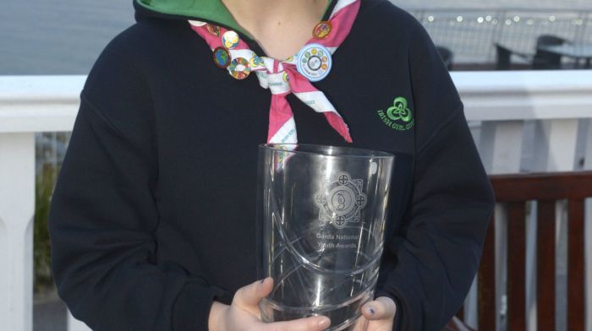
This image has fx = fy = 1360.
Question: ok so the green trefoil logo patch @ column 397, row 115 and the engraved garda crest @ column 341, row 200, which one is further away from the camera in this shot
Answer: The green trefoil logo patch

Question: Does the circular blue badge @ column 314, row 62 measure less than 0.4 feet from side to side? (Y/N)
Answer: Y

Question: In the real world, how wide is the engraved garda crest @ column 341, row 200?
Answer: 0.2 feet

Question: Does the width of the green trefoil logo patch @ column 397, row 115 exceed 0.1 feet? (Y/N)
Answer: Y

